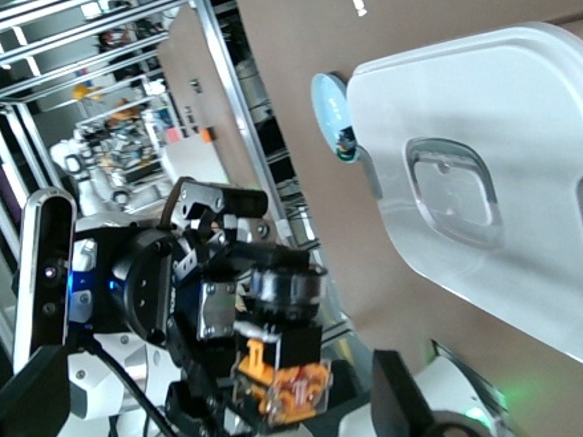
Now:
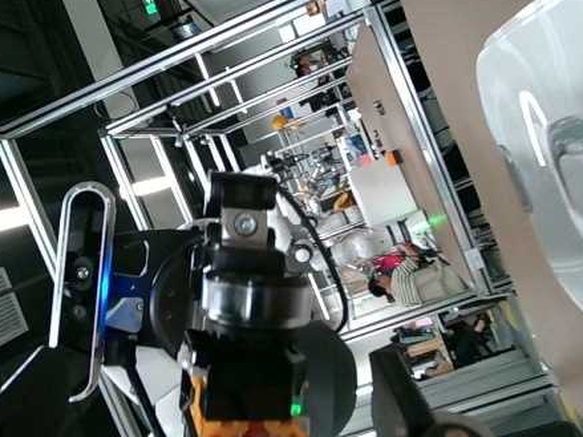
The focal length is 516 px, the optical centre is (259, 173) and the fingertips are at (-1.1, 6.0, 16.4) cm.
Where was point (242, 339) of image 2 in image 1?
[292, 313]
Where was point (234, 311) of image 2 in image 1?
[284, 294]
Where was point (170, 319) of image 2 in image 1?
[143, 306]
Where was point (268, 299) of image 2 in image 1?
[301, 284]
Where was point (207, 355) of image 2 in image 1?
[276, 326]
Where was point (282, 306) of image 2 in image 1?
[310, 288]
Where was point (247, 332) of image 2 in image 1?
[293, 308]
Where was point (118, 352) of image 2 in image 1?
[78, 342]
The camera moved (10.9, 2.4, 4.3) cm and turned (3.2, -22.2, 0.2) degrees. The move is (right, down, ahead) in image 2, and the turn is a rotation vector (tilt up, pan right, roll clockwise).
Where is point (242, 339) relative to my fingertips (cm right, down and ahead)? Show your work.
Same point in image 1: (292, 313)
Lens distortion: small
Without the rotation = (292, 313) rotated by (-3.2, 22.2, -0.2) degrees = (513, 362)
Shift in x = 513 - 242 = 271 px
Pixels from centre = 513 - 259 = 254 px
Depth = (focal length * move right - pixels from centre * move ahead) / shift = (516 * 10.9 - 254 * 4.3) / 271 = (5624.4 - 1092.2) / 271 = 4532.2 / 271 = 16.7 cm
Right of the camera = (x - centre x) * depth / focal length = (242 - 259) * 16.7 / 516 = -0.6 cm
Down from the camera = (y - centre y) * depth / focal length = (339 - 173) * 16.7 / 516 = 5.4 cm
From the fingertips = (right, down, depth) - fingertips = (-0.6, 5.4, 16.7) - (-1.1, 6.0, 16.4) = (0.5, -0.6, 0.3) cm
Between the fingers? yes
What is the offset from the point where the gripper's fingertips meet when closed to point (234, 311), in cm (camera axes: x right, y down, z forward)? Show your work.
Same point in image 1: (284, 294)
Lens distortion: small
Without the rotation = (284, 294) rotated by (-3.2, 22.2, -0.2) degrees = (502, 339)
Shift in x = 502 - 234 = 268 px
Pixels from centre = 502 - 259 = 243 px
Depth = (focal length * move right - pixels from centre * move ahead) / shift = (516 * 10.9 - 243 * 4.3) / 268 = (5624.4 - 1044.9) / 268 = 4579.5 / 268 = 17.1 cm
Right of the camera = (x - centre x) * depth / focal length = (234 - 259) * 17.1 / 516 = -0.8 cm
Down from the camera = (y - centre y) * depth / focal length = (311 - 173) * 17.1 / 516 = 4.6 cm
From the fingertips = (right, down, depth) - fingertips = (-0.8, 4.6, 17.1) - (-1.1, 6.0, 16.4) = (0.3, -1.4, 0.7) cm
Between the fingers? maybe
